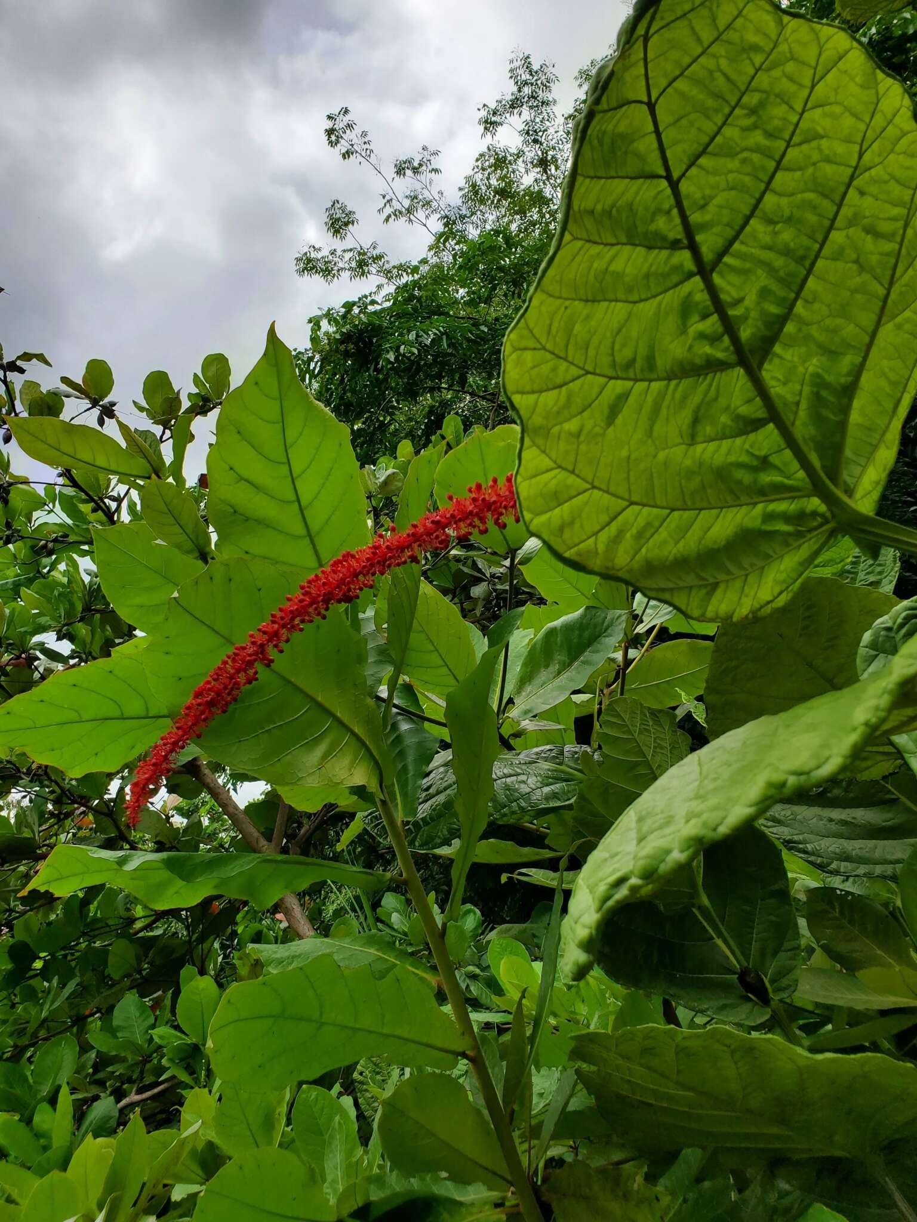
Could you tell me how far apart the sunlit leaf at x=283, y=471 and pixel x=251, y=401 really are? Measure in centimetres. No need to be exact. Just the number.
4
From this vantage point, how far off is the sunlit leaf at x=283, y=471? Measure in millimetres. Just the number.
489
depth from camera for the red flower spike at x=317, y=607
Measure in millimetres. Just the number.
452
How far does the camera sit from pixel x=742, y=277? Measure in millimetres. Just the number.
328
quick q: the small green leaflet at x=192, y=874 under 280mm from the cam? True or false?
false
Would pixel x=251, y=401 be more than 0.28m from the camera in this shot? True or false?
true
